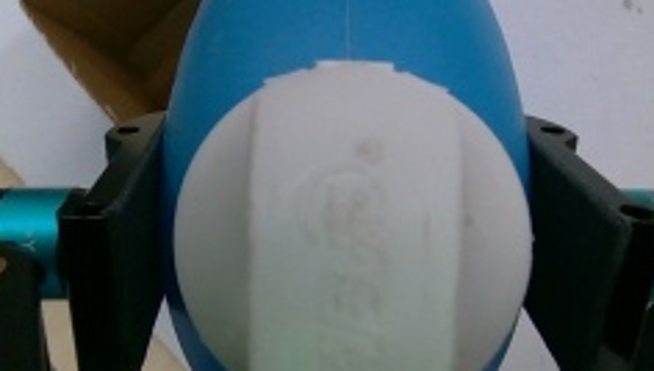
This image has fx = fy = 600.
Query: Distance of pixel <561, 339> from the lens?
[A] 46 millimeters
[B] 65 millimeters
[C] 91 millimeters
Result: C
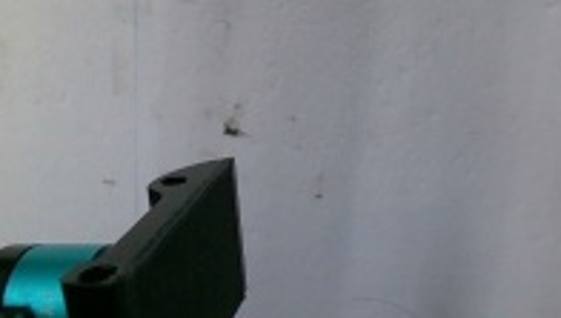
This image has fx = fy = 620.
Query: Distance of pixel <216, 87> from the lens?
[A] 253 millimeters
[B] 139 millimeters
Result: A
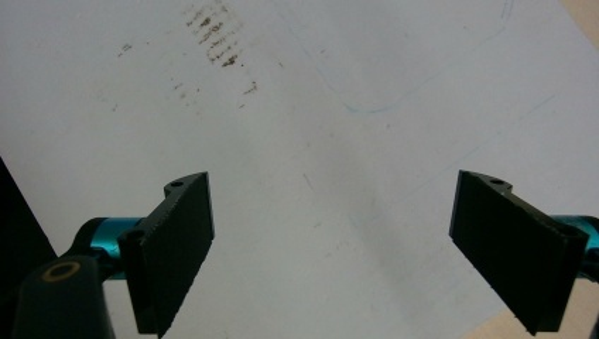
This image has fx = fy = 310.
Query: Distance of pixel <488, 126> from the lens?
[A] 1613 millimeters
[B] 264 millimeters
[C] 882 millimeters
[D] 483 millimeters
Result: B
